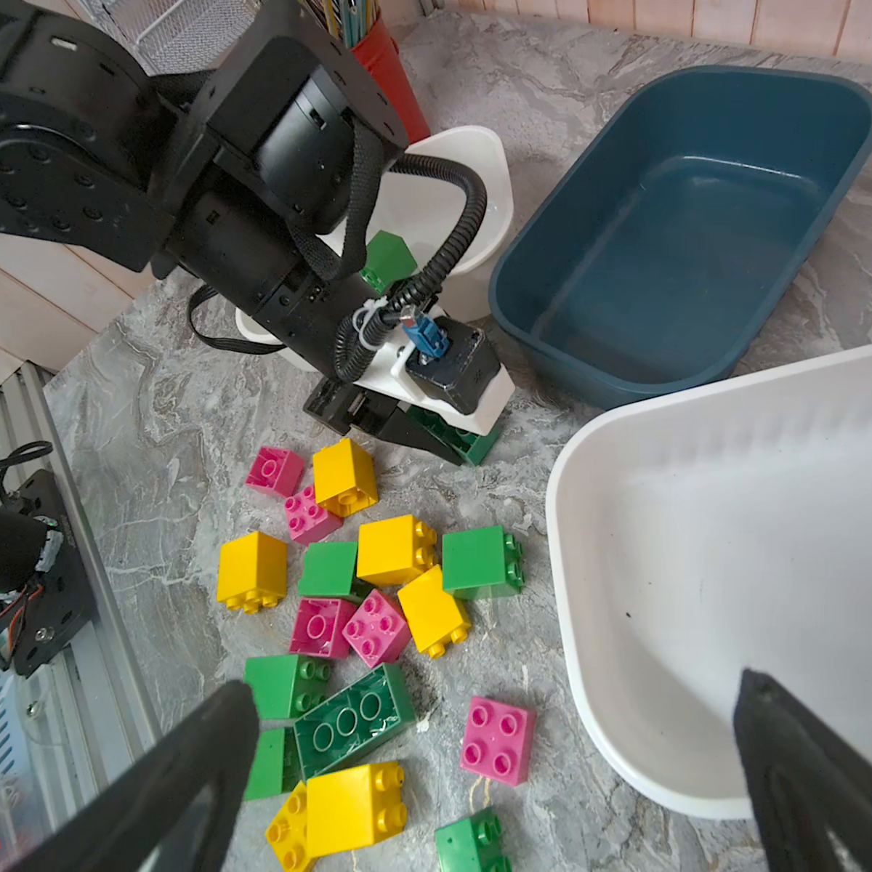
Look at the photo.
In which direction and by how much should the end effector translate sideways to align with the pink brick @ x=495, y=758? Answer: 0.5 centimetres right
What's the offset between my fingertips and the yellow brick @ x=354, y=797, per axis of my own frame? Answer: 6.6 centimetres left / 18.0 centimetres down / 8.1 centimetres forward
Compute the distance along the gripper's forward axis from the finger tips to the pink brick @ x=495, y=758. Answer: around 8.5 centimetres
Advance the TCP 18 centimetres along its approach direction: would it remain short of the green lego @ x=369, y=710? Answer: no
Along the direction of approach, how far does the green brick @ x=480, y=561 lie ahead of the tips? Answer: around 15.6 centimetres
Give the horizontal offset in the image from the fingertips to the green lego @ x=369, y=710. Answer: 6.6 centimetres left
Which way in the onboard image, up or down, gets the tool pointing at the pink brick @ x=495, y=758? Answer: down
